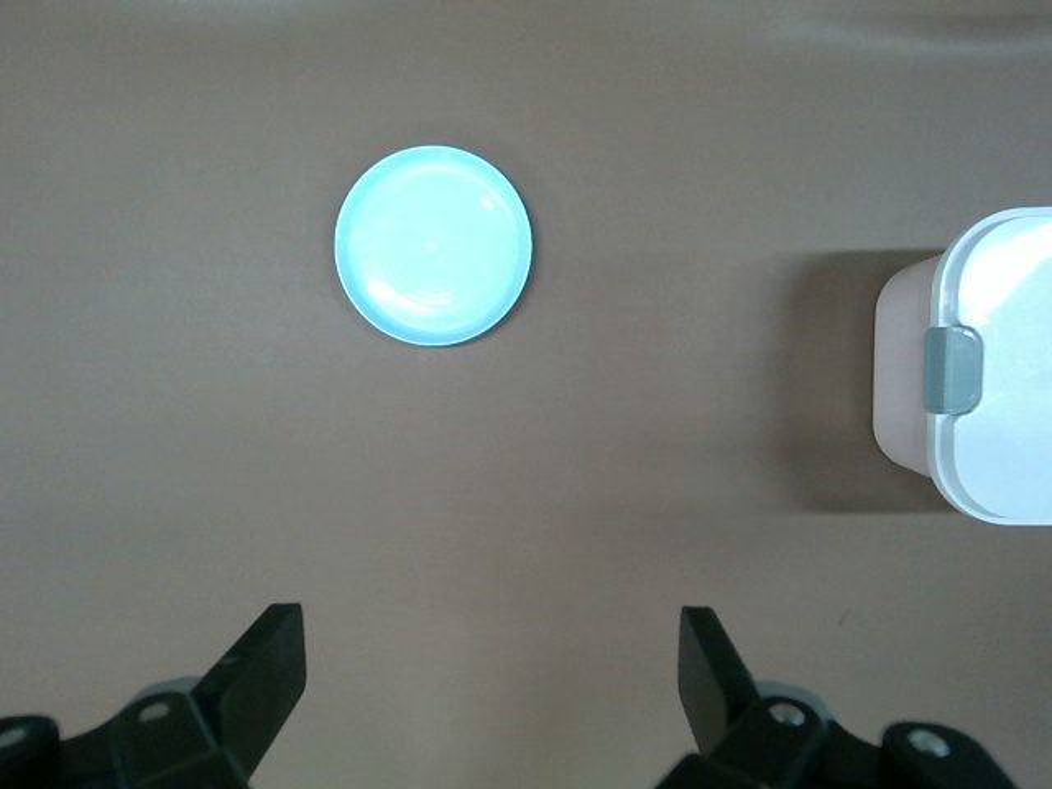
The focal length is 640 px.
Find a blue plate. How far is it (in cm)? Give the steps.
Pixel: (433, 245)
Endpoints: (433, 145), (433, 346)
Size in the image = 346 - 145 = 201 px
Physical size ~ 18.7 cm
Distance = focal length * physical size / size in the image = 640 * 18.7 / 201 = 59.5 cm
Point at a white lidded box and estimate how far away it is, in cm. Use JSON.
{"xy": [983, 387], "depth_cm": 46.6}
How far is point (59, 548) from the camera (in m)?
0.63
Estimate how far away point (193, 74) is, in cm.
60.3
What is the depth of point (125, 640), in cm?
64.1
